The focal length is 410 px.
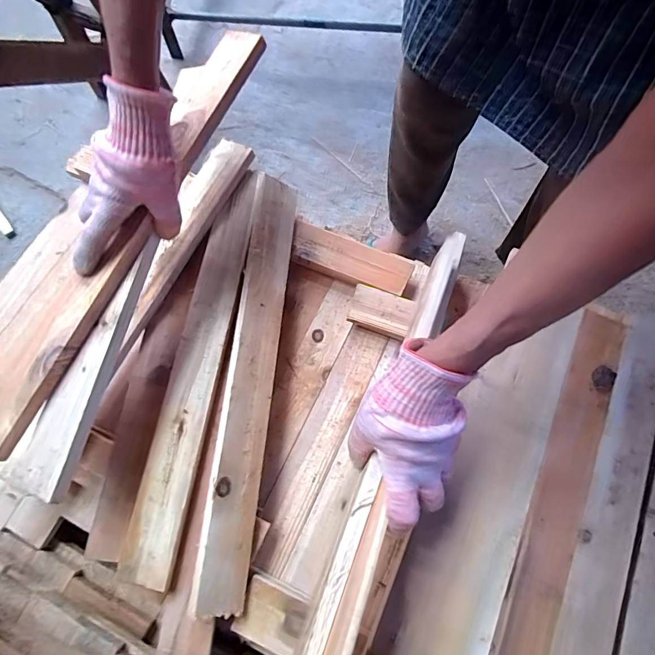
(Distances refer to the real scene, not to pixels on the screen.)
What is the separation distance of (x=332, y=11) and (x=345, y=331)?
3.833ft

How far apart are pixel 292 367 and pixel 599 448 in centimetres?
36.1

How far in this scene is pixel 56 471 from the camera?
1.195ft

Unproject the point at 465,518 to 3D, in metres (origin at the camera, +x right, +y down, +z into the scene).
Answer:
(0.143, 0.198, 0.424)

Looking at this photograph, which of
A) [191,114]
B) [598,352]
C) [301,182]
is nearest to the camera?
[191,114]

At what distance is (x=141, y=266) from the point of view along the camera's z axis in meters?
0.41

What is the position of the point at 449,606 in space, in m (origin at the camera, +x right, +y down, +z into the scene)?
(0.119, 0.271, 0.399)

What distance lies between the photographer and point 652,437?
0.45m

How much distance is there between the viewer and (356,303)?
1.777ft

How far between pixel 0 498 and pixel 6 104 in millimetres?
1117

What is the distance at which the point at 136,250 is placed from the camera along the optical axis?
0.41 m

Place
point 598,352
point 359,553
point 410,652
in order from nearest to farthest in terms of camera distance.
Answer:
1. point 359,553
2. point 410,652
3. point 598,352

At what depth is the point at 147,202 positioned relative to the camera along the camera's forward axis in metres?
0.40

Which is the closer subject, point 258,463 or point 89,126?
point 258,463

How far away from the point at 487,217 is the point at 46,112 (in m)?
1.19

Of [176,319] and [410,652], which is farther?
[176,319]

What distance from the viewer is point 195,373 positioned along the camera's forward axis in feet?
1.55

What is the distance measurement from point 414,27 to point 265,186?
255 mm

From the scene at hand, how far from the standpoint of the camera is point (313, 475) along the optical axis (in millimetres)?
495

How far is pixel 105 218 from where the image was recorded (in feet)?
1.27

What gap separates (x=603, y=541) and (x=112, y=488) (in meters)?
0.51

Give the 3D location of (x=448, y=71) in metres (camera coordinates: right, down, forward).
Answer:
(0.146, -0.309, 0.496)

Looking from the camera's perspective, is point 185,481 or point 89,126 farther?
point 89,126
